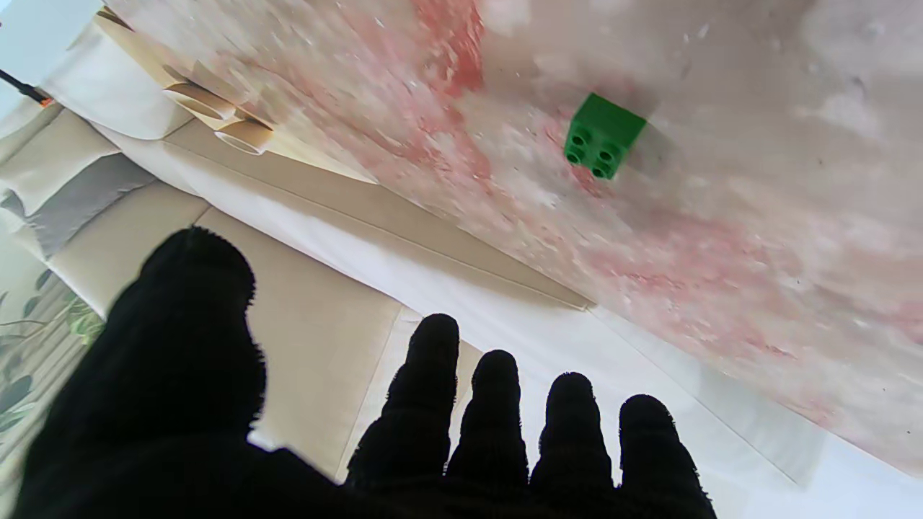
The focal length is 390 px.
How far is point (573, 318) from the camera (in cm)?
46.5
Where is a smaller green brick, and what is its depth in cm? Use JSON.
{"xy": [607, 127], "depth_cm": 19.4}
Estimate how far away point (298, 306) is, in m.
0.513
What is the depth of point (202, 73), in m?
0.644
